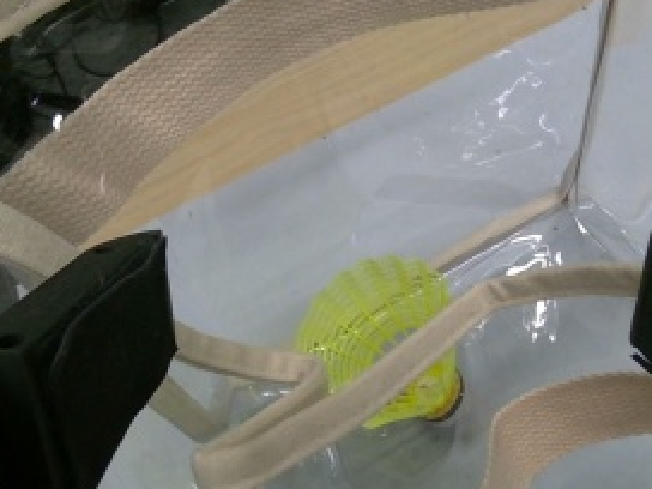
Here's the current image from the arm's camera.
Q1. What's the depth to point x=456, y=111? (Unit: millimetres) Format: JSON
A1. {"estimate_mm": 313}

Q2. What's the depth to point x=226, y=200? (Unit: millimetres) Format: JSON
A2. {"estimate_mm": 313}

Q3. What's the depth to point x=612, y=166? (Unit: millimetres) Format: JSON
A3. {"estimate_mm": 274}

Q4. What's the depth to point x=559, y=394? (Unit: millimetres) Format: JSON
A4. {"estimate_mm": 154}

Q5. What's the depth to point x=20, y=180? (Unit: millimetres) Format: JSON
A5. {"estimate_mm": 128}

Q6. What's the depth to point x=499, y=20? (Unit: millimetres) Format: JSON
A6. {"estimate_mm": 362}

